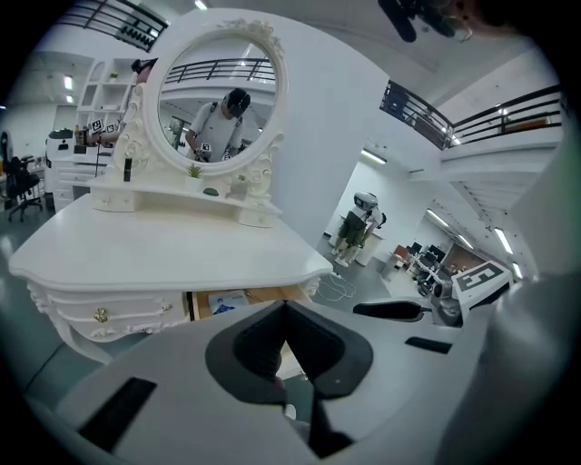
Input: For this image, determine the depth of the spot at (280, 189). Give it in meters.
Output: 0.833
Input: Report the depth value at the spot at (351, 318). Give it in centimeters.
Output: 6.3
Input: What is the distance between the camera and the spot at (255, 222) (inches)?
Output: 22.1
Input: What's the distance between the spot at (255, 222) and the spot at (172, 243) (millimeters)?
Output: 322
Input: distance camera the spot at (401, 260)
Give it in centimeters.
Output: 304.0
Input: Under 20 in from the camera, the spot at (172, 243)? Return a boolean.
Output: True
